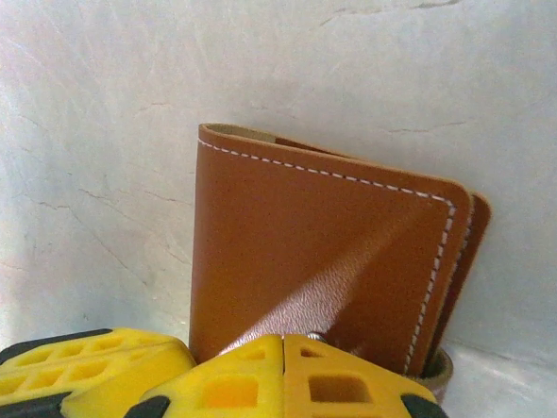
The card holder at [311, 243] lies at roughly 3.3 in from the camera.
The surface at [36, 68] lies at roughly 6.6 in from the camera.
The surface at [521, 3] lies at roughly 2.9 in from the camera.
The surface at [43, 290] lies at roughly 8.4 in from the camera.
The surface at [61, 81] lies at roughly 6.3 in from the camera.
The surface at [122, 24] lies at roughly 5.2 in from the camera.
